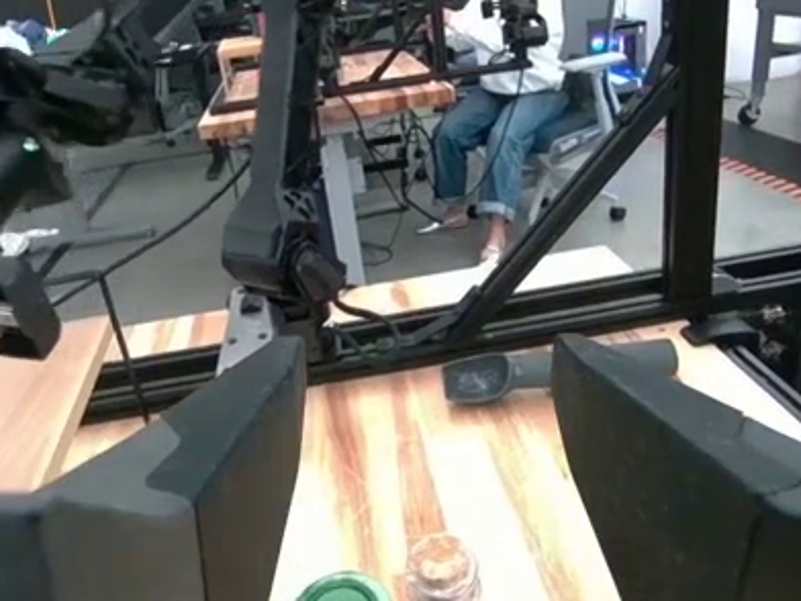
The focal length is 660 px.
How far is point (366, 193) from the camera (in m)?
3.679
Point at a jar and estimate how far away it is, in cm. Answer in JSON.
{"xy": [444, 585], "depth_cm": 34.3}
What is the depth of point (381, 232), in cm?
315.6
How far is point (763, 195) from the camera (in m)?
2.657
